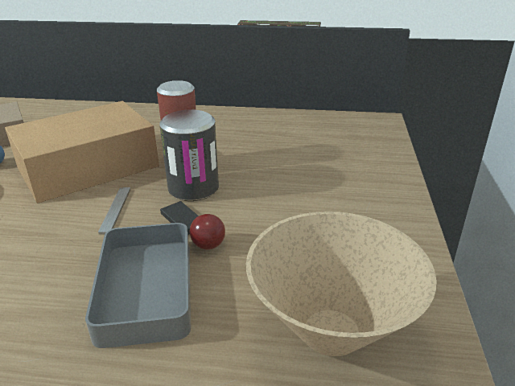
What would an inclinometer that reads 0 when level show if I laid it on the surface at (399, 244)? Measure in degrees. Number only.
59
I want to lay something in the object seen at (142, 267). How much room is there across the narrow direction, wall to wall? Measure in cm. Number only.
9.0
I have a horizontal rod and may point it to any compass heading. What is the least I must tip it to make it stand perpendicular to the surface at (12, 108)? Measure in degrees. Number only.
90
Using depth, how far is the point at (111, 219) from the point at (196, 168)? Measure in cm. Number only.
13.0
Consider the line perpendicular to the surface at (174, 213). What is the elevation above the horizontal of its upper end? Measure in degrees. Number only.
89
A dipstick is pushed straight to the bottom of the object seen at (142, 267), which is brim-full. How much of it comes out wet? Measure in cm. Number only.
2.7
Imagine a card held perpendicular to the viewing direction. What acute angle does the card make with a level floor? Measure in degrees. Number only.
58
